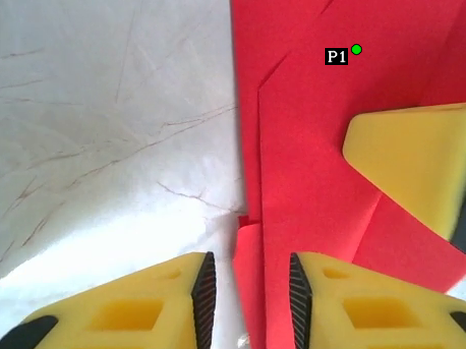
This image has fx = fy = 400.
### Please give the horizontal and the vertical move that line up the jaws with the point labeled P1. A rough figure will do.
35 millimeters to the right, 36 millimeters up

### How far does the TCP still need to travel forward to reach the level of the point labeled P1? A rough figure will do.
about 60 millimeters

